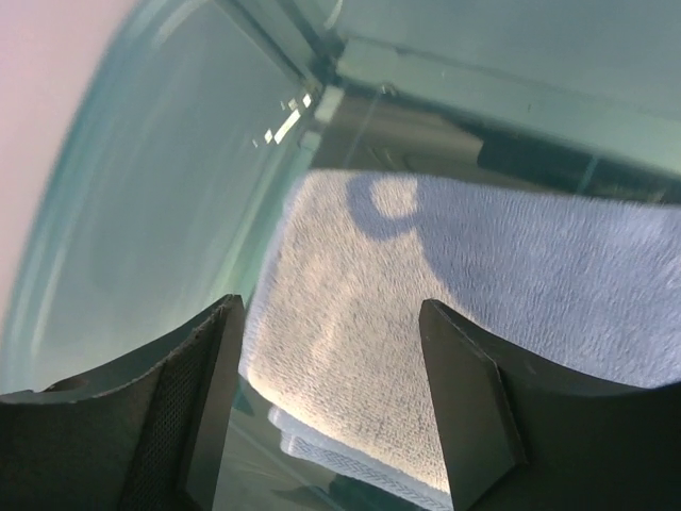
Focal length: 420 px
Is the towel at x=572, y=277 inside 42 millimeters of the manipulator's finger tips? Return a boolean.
False
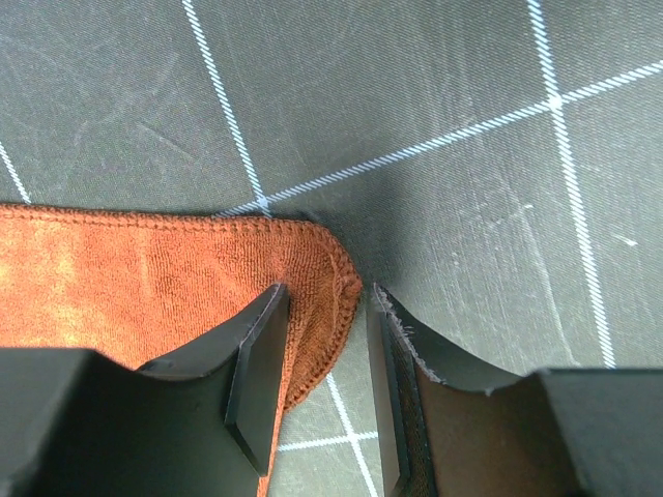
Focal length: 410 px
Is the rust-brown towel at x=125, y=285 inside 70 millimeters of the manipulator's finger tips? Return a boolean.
False
